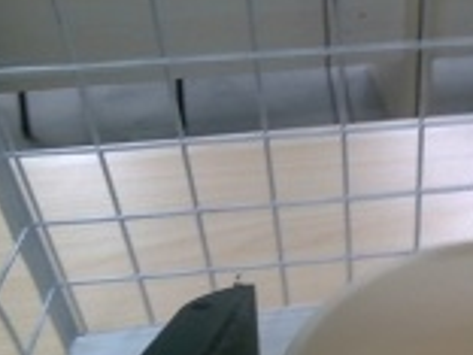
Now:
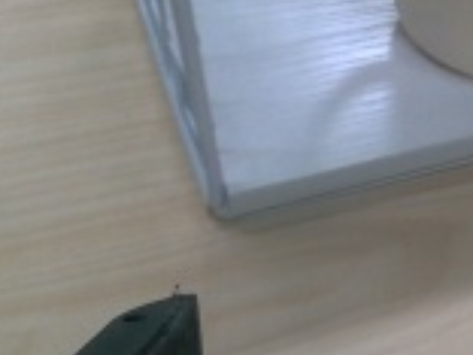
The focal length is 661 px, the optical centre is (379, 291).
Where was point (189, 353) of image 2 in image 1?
on the gripper
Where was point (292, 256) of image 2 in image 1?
out of view
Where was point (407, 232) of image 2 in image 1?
out of view
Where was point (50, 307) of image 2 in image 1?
out of view
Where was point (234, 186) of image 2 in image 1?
out of view
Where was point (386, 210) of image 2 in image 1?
out of view
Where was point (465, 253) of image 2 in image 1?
out of view
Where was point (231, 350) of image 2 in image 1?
out of view
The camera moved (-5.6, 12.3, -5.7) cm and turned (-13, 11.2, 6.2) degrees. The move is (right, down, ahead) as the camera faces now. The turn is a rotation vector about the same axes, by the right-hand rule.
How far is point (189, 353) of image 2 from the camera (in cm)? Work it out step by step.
Match in image 1: it moves with the camera, so can't triangulate
Depth by eye ≈ 9.1 cm
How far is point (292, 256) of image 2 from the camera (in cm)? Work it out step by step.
Match in image 1: out of view, so can't triangulate
Depth by eye ≈ 19.8 cm
